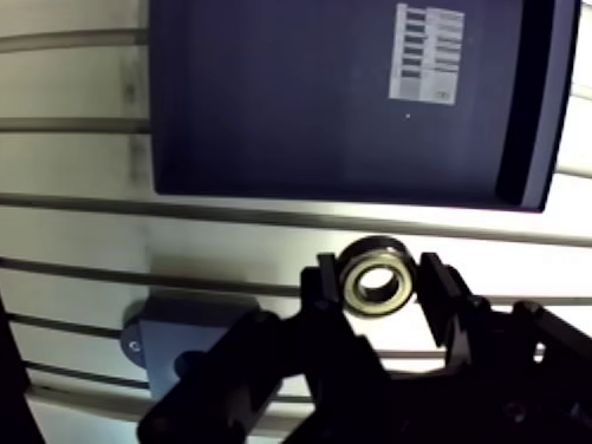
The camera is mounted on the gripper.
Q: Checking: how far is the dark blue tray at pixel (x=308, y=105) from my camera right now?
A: 22.7 cm
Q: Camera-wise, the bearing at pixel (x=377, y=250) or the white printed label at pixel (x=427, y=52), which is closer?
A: The bearing
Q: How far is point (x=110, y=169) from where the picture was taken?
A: 24.6 cm
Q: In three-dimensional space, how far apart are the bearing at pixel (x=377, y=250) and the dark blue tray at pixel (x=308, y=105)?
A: 9.3 cm
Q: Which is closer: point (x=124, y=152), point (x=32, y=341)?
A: Point (x=124, y=152)
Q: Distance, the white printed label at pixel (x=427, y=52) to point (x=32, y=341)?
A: 34.0 cm
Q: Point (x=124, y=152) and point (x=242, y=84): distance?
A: 7.9 cm
